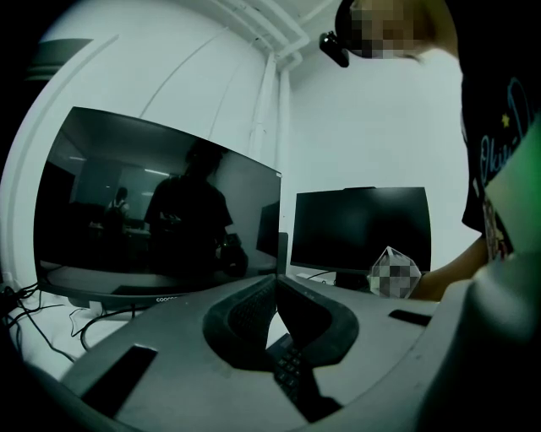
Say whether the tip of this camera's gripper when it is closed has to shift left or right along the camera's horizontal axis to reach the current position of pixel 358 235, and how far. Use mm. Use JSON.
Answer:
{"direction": "right", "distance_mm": 303}

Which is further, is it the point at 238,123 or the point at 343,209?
the point at 238,123

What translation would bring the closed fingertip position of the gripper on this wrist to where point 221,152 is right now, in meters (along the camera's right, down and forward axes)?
(-0.134, -0.211, 0.177)

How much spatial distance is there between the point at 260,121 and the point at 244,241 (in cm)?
63.2

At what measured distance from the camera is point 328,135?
0.839 metres

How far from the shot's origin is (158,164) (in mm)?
191

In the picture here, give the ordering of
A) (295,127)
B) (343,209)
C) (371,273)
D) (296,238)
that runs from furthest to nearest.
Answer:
(295,127)
(296,238)
(343,209)
(371,273)

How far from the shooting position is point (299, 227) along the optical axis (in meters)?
0.534

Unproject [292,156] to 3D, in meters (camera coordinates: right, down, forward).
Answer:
(0.163, -0.488, 0.996)

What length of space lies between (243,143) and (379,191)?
67.0 centimetres

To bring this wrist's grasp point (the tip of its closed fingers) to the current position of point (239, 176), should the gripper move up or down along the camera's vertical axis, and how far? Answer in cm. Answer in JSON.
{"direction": "up", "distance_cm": 15.5}

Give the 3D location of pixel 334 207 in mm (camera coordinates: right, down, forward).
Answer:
(245, -32, 476)

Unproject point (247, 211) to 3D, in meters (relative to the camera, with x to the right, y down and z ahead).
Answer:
(-0.067, -0.010, 0.333)

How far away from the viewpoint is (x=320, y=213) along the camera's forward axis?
50.0cm

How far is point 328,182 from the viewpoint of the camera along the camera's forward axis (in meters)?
0.802

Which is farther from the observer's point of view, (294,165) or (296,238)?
(294,165)

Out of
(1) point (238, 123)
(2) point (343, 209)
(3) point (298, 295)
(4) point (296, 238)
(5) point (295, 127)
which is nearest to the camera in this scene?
(3) point (298, 295)

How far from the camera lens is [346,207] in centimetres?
45.2

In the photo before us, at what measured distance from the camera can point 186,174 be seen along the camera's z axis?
9.09 inches

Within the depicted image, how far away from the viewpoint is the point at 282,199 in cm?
70.2

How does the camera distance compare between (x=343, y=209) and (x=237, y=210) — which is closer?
(x=237, y=210)

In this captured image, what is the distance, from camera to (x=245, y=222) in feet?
1.076

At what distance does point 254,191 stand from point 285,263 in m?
0.405

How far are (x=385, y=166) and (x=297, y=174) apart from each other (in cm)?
59.9

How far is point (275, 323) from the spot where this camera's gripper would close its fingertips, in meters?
0.309

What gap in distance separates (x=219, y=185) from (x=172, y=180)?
4.03 inches

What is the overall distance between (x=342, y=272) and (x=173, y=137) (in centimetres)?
62.7
